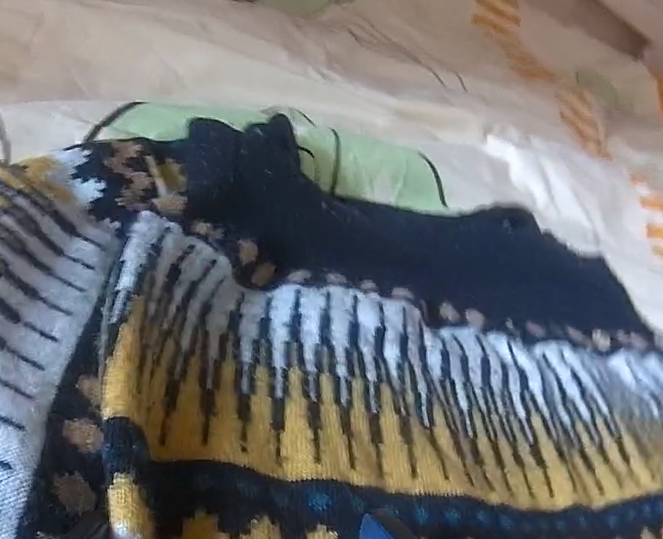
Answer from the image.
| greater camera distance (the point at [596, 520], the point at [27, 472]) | the point at [596, 520] |
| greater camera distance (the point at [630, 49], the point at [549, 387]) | the point at [630, 49] |
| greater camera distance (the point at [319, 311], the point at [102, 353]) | the point at [319, 311] |
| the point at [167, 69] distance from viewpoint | 36.2 cm |
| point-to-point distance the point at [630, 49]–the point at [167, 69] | 119.7 cm |
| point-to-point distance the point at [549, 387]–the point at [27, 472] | 21.4 cm |
